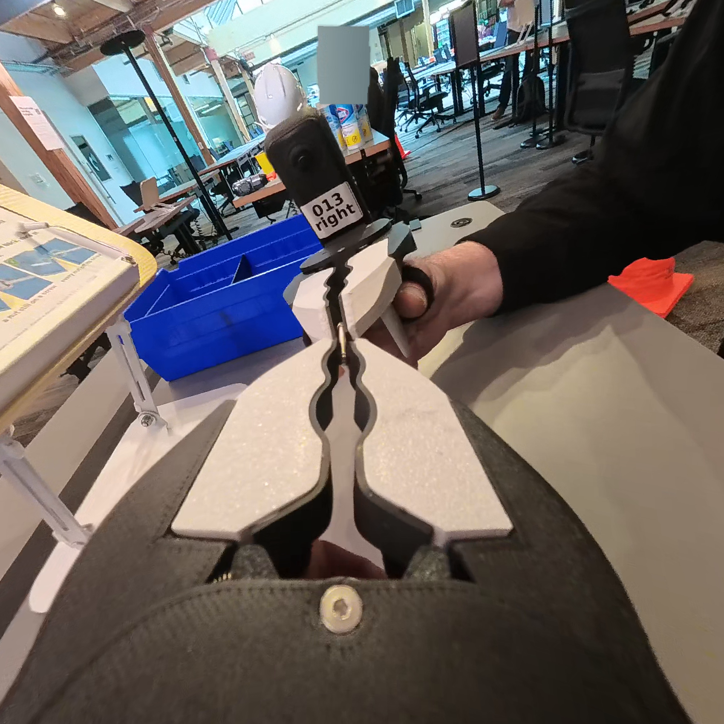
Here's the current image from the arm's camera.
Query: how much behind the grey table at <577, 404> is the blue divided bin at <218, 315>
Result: about 151 millimetres
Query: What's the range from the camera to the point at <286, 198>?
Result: about 1651 millimetres
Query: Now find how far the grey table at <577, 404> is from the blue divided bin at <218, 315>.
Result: about 380 millimetres
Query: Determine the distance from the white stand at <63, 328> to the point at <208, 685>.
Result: about 260 millimetres
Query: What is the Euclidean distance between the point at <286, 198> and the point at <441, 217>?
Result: about 1251 millimetres
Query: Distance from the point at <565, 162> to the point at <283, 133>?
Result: about 3357 millimetres
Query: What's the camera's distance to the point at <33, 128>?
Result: about 3116 millimetres
